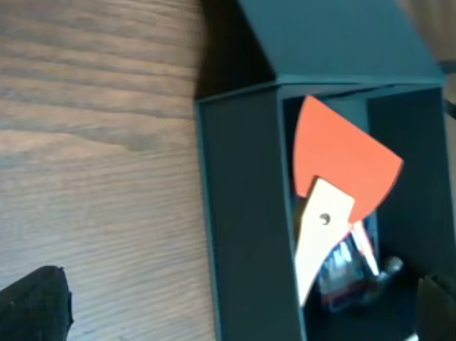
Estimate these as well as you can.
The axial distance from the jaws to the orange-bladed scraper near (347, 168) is 21.7 centimetres.
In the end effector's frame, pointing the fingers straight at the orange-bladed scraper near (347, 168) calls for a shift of 7.6 centimetres to the right and 9.5 centimetres down.
